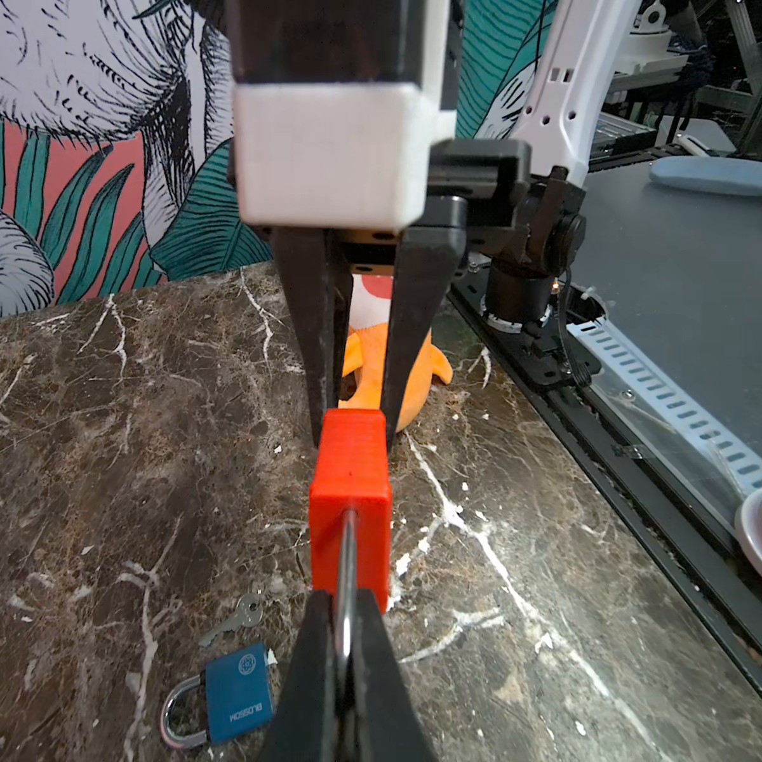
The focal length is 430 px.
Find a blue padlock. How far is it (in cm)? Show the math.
Position in the image: (235, 681)
Endpoints: (159, 725), (268, 681)
Apparent size = √((268 - 159)² + (725 - 681)²) = 118 px
Physical size ≈ 6.4 cm
Distance from the camera = focal length · physical size / apparent size = 430 · 6.4 / 118 = 23.3 cm
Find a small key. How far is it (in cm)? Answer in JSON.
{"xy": [247, 614], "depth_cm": 27.9}
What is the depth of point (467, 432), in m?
0.371
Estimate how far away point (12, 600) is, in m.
0.299
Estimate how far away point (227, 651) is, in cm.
26.6
